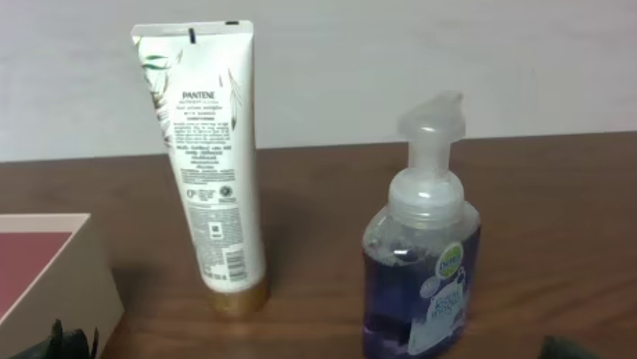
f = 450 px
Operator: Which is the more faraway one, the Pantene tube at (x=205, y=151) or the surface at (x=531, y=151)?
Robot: The surface at (x=531, y=151).
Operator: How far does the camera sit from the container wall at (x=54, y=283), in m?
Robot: 0.263 metres.
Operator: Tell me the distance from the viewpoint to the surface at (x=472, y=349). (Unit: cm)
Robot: 30.4 centimetres.
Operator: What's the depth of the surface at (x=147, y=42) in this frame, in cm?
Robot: 26.9 centimetres.
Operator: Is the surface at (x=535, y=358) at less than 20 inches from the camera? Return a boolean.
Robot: True
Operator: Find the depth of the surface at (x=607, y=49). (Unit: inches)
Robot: 22.6 inches.
